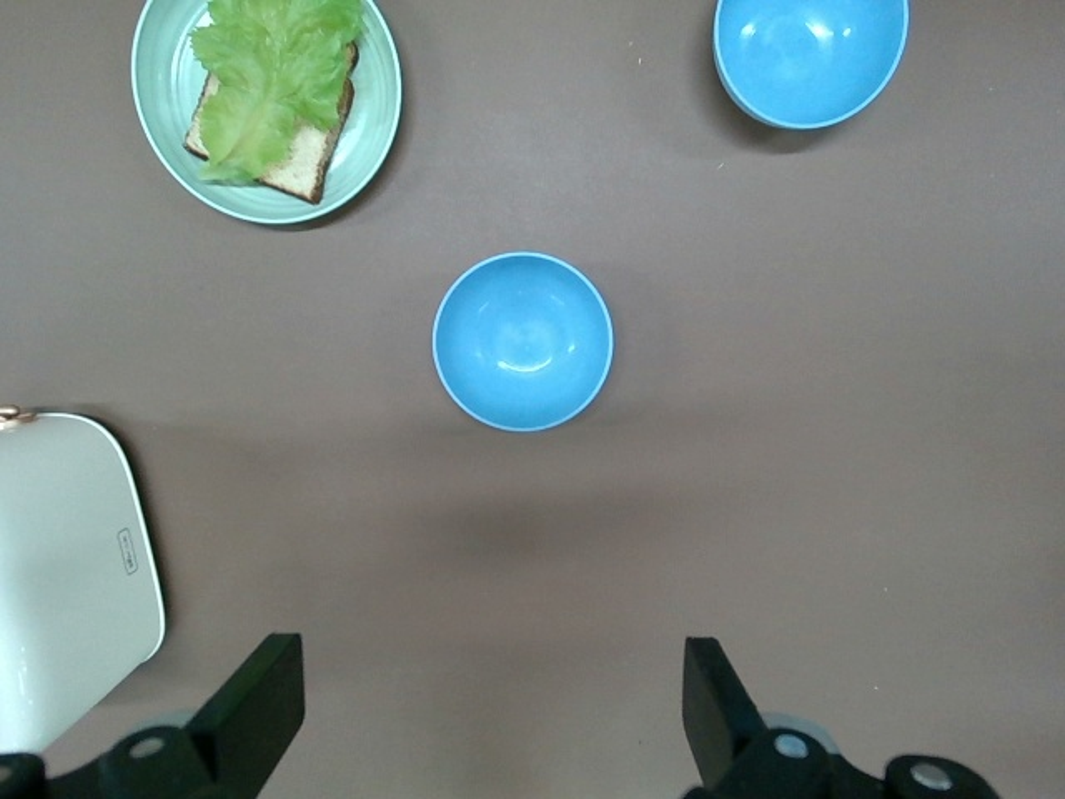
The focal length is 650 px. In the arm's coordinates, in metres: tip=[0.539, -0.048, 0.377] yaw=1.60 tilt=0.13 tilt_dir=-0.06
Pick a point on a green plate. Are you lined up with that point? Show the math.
Green plate: pixel (375, 133)
Where the gripper would land: (529, 388)
Error right in the image ≈ -0.115 m
Error up in the image ≈ 0.199 m
Image right, in the arm's axes = (cos(yaw), sin(yaw)) = (cos(1.60), sin(1.60)) = (-0.029, 1.000)
Image up, in the arm's axes = (-sin(yaw), cos(yaw)) = (-1.000, -0.029)
Move = error right × image right + error up × image up = -0.115 × (-0.029, 1.000) + 0.199 × (-1.000, -0.029) = (-0.196, -0.121) m
Goal = tip + move = (0.539, -0.048) + (-0.196, -0.121) = (0.343, -0.169) m
Distance to move = √((-0.196)² + (-0.121)²) = 0.230 m
Lined up (within 0.02 m)? 0.230 ≥ 0.02, so no
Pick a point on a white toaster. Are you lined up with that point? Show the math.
White toaster: pixel (69, 568)
Where the gripper would land: (529, 388)
Error right in the image ≈ -0.327 m
Error up in the image ≈ -0.104 m
Image right, in the arm's axes = (cos(yaw), sin(yaw)) = (cos(1.60), sin(1.60)) = (-0.029, 1.000)
Image up, in the arm's axes = (-sin(yaw), cos(yaw)) = (-1.000, -0.029)
Move = error right × image right + error up × image up = -0.327 × (-0.029, 1.000) + (-0.104) × (-1.000, -0.029) = (0.113, -0.324) m
Goal = tip + move = (0.539, -0.048) + (0.113, -0.324) = (0.652, -0.372) m
Distance to move = √(0.113² + (-0.324)²) = 0.343 m
Lined up (within 0.02 m)? 0.343 ≥ 0.02, so no
